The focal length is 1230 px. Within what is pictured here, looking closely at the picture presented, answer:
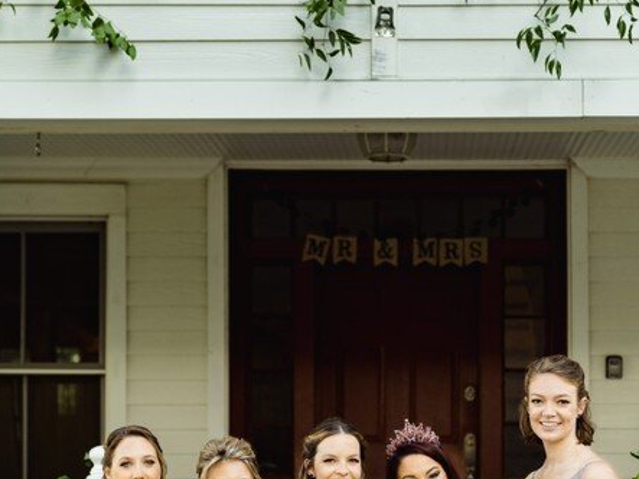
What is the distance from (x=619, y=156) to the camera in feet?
23.7

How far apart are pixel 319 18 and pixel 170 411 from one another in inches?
124

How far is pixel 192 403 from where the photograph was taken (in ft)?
24.3

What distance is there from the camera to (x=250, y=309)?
7.59 metres

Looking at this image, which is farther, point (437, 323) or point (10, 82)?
point (437, 323)

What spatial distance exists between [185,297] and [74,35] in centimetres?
252

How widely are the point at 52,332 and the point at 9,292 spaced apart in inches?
14.2

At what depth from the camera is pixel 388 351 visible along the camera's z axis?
24.6 feet

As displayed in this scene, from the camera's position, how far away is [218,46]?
17.2ft

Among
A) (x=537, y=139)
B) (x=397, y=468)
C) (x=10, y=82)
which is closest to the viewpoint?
(x=397, y=468)

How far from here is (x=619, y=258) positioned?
24.1 feet

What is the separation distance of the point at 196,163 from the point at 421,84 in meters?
2.56

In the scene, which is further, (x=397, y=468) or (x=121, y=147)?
(x=121, y=147)

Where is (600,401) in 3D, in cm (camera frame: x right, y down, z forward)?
(169, 98, 729)

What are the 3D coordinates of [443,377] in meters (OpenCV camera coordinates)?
(0.76, 0.84, 7.49)

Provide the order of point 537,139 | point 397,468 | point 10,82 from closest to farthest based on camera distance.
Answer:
point 397,468 < point 10,82 < point 537,139

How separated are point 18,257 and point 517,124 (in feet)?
12.0

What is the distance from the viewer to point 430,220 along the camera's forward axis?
7566mm

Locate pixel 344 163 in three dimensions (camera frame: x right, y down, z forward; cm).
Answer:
(15, -45, 742)

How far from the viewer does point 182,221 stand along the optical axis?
754 cm

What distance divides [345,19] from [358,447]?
209 cm

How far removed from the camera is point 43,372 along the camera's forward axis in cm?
755
